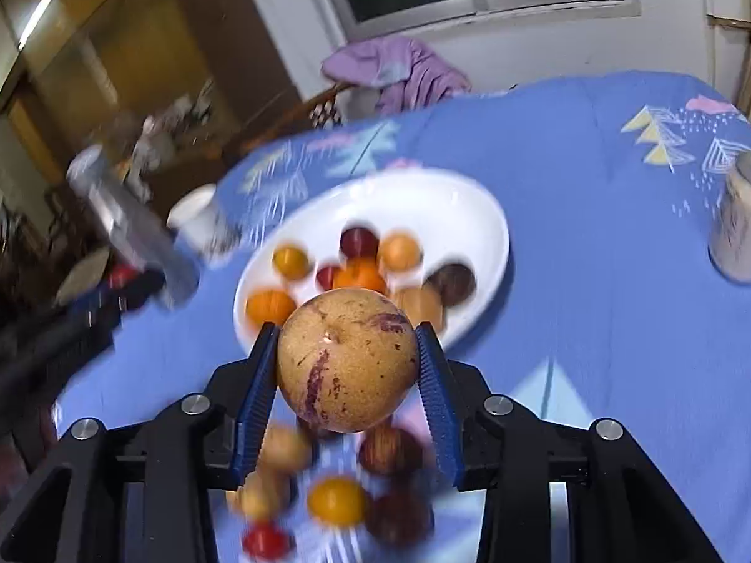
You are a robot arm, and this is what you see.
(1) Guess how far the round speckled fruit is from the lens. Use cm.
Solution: In camera coordinates, the round speckled fruit has a depth of 10.1 cm.
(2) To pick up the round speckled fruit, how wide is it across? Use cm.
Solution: Width-wise, the round speckled fruit comes in at 4.2 cm.
